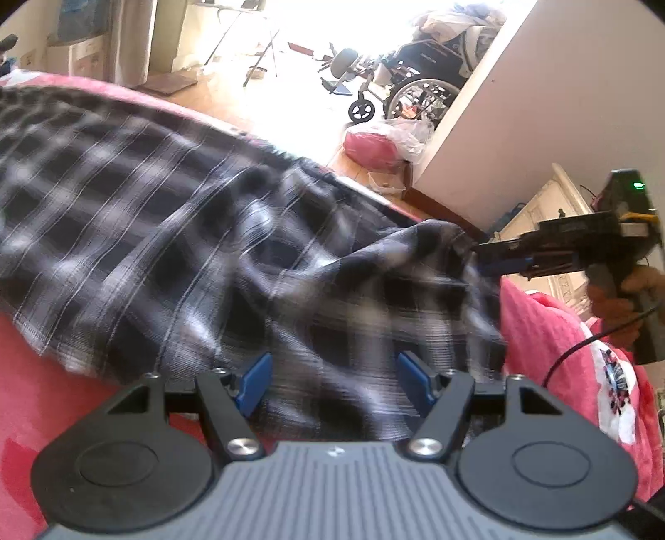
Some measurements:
Query: What's the camera depth reading for the point at [423, 295]? No need to be exact. Reply in plain English.
Result: About 249mm.
Query: what depth is the point at [224, 266] at
No need to be exact. Reply in plain English.
Result: Estimated at 185mm.
Query: How far off is the point at [386, 262] from whoever took this picture? No need to be exact. Reply in plain English.
Result: 236mm.
Query: In this image, which is closer: the point at [253, 30] or the point at [203, 397]? Reply in plain English.
Result: Should be the point at [203, 397].
Query: Check whether the distance from the camera to the point at [330, 214] is below 100mm. True or false?
Result: false
Query: Estimate the camera's range to the point at [233, 197]. No need to be exact. Reply in plain English.
Result: Roughly 222mm.
Query: What's the spatial distance between the point at [423, 295] and the point at [203, 397]? No need to be exact. Reply in plain English.
Result: I get 206mm.
Query: Between the point at [224, 266] and the point at [330, 214], what's the distance? No need to be exact. Reply in plain English.
Result: About 109mm.
